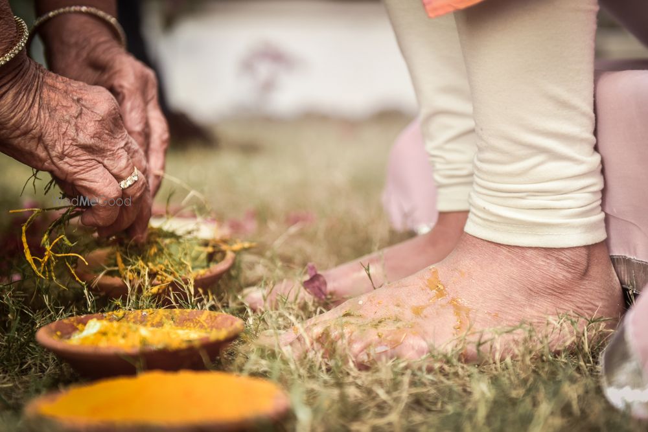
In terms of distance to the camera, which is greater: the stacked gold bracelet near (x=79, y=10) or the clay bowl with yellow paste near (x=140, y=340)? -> Farther: the stacked gold bracelet
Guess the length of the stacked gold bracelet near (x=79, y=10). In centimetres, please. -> Around 6.6 cm, longest side.
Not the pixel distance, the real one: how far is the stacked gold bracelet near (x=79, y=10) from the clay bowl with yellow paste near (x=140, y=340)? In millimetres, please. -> roughly 322 mm
